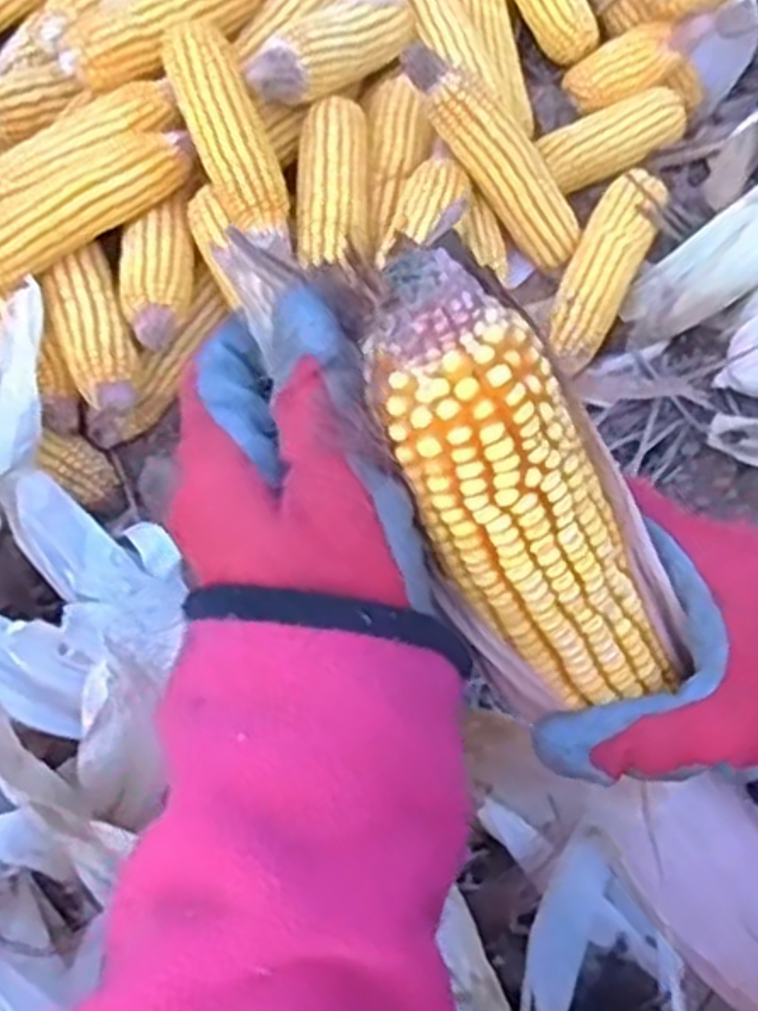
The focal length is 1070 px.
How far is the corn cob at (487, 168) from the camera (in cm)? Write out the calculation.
Opposite edges: (417, 42), (565, 264)
Real size ≈ 21.4 cm
Size in the image = √((565 − 417)² + (264 − 42)²) = 267 px
Distance from the camera = focal length × real size / size in the image = 1070 × 21.4 / 267 = 85.8 cm
